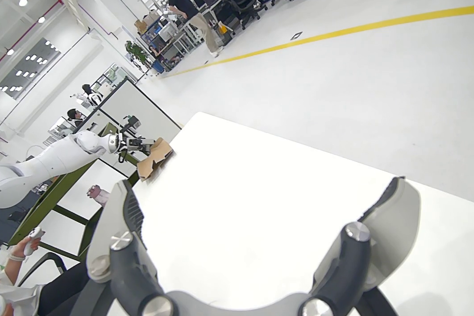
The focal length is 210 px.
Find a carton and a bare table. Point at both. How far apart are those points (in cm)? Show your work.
Carton: at (155, 156), depth ≈ 75.9 cm
Bare table: at (256, 156), depth ≈ 45.9 cm
Offset across the image ≈ 35.7 cm
Depth offset = 75.9 - 45.9 = 30.0 cm
Straight-line distance = √(offset across the image² + depth offset²) = √(35.7² + 30.0²) = 46.6 cm
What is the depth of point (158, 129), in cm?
162.0
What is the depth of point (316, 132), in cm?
130.8
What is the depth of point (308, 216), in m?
0.302
